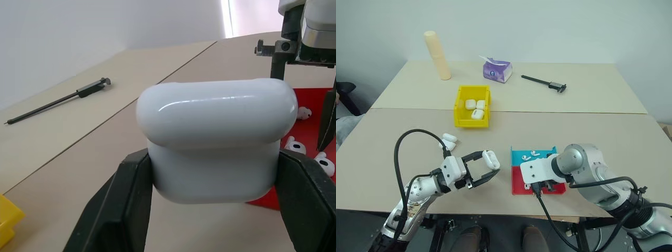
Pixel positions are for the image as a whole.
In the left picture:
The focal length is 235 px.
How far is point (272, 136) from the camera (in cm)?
7.4
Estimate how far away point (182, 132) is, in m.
0.07
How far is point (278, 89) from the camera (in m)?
0.07
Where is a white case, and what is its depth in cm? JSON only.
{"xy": [216, 139], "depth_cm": 7.5}
